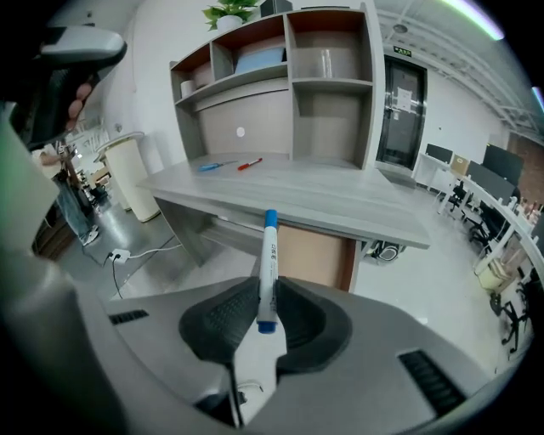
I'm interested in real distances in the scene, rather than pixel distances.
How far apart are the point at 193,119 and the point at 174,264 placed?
0.980 meters

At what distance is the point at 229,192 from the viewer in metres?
0.256

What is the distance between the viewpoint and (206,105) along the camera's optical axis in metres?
0.528

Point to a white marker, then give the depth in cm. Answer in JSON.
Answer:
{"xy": [268, 260], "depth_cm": 12.3}

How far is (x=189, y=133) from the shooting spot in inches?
23.54

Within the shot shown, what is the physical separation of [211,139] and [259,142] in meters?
0.327

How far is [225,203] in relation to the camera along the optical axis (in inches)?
8.98

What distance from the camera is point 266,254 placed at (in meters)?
0.129

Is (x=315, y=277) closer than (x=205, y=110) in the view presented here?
Yes

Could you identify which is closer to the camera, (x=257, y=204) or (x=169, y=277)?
(x=257, y=204)

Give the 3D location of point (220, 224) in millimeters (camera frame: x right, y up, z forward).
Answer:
(-336, -66, 831)

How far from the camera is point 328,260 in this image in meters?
0.266

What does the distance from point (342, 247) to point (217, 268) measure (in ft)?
2.962

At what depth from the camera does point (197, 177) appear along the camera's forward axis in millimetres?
365

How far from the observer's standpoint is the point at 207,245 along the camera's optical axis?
913 millimetres

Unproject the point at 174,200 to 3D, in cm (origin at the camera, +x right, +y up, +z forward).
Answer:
(-35.3, 5.5, 40.8)

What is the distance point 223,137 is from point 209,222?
1.853 feet

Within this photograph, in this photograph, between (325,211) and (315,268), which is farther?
(315,268)
